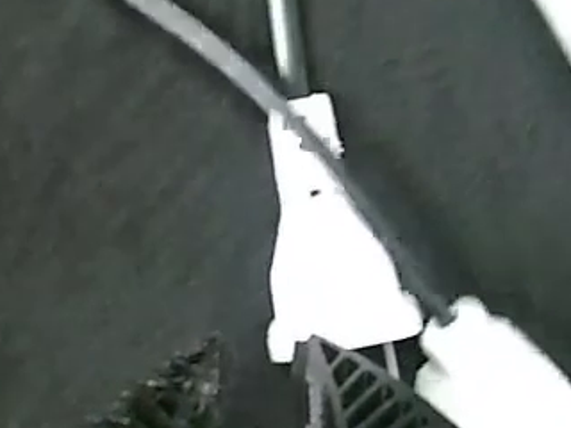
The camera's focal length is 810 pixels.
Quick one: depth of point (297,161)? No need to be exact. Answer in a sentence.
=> Looking through the camera, point (297,161) is about 120 millimetres away.
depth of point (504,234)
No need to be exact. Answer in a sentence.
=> From where the picture was taken, point (504,234) is about 124 millimetres away.
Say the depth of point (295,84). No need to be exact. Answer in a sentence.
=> The camera sees point (295,84) at a depth of 119 millimetres.
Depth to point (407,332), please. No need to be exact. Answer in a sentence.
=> Point (407,332) is at a depth of 125 millimetres.
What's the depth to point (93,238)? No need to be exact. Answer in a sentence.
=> From where the picture was taken, point (93,238) is about 126 millimetres away.
